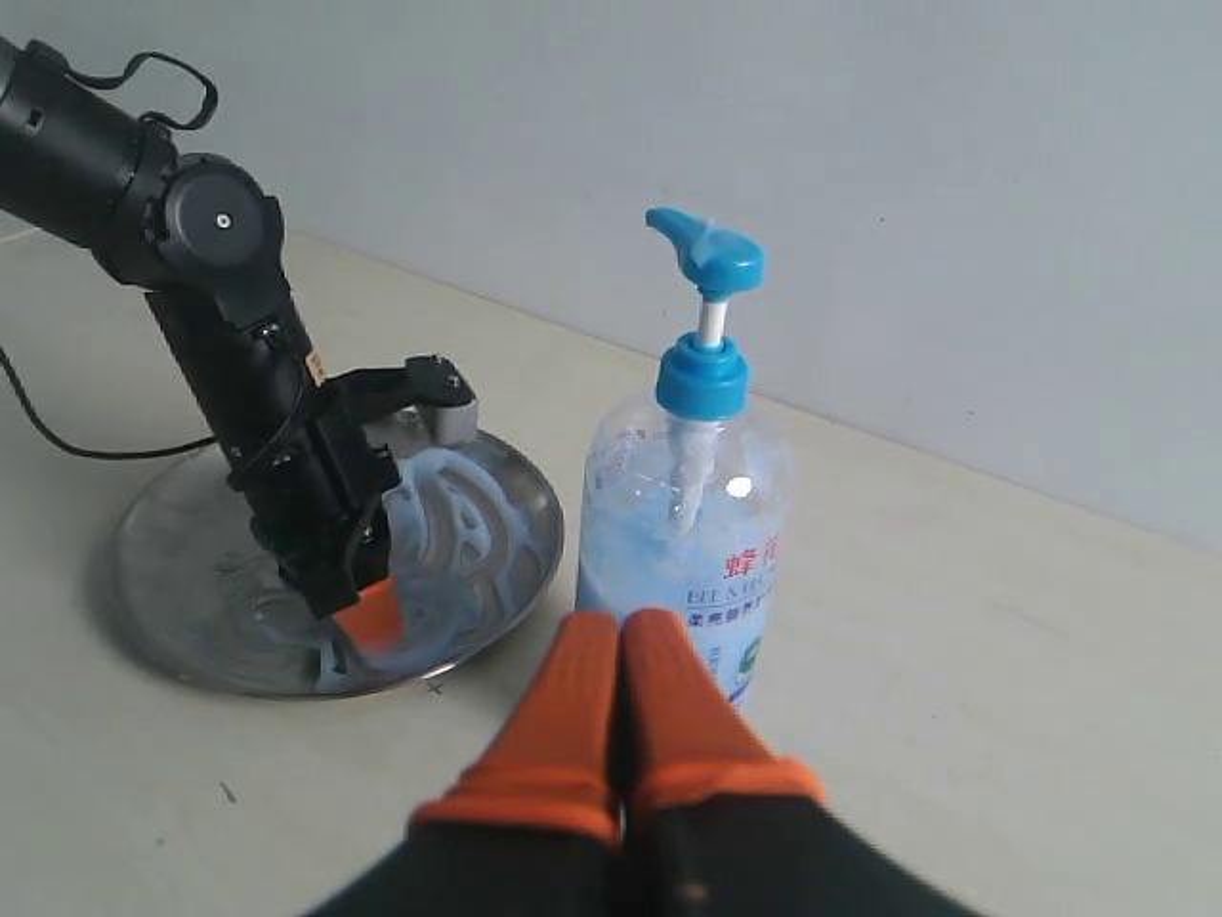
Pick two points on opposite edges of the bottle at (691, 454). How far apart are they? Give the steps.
True size: about 8.2 cm
Endpoints: (594, 438), (788, 471)
Size in the image = sqrt((788 - 594)^2 + (471 - 438)^2) = 197 px
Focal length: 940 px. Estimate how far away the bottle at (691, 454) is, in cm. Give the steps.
Depth = focal length * true size / size in the image = 940 * 8.2 / 197 = 39.1 cm
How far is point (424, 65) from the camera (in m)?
0.803
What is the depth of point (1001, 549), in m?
0.627
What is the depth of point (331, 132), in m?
0.898
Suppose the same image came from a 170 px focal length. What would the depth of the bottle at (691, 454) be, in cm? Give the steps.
Depth = focal length * true size / size in the image = 170 * 8.2 / 197 = 7.1 cm
